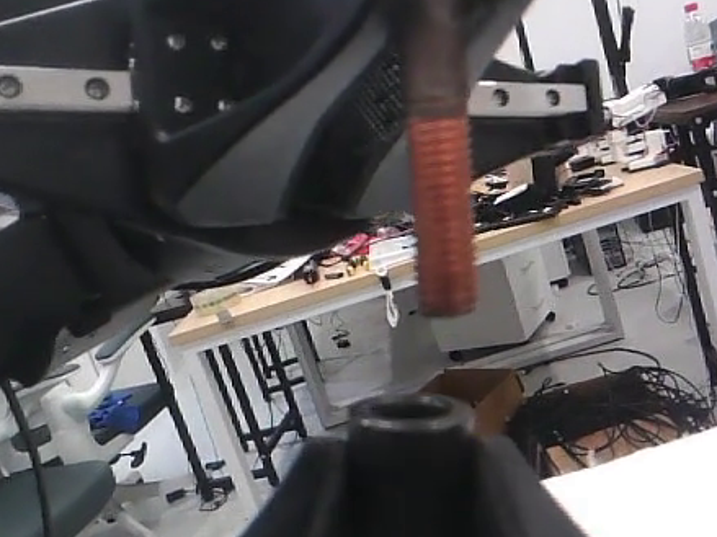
(1) Under 20 cm from the camera, the sleeve @ 409,480? Answer yes or no.
Solution: Yes
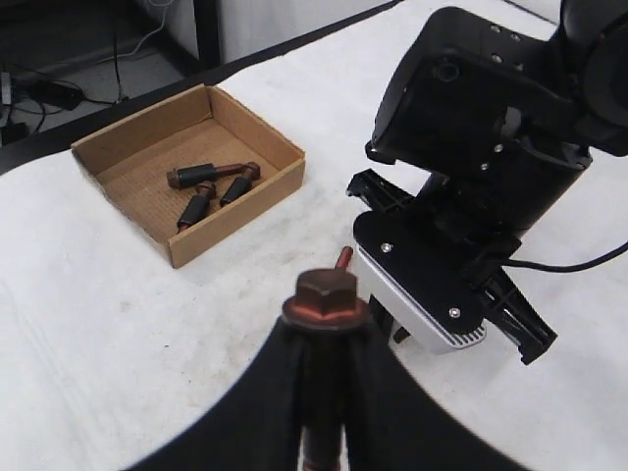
(2) Under 74 cm from the camera, the shallow brown cardboard box @ 235,211? Answer yes or no.
Solution: Yes
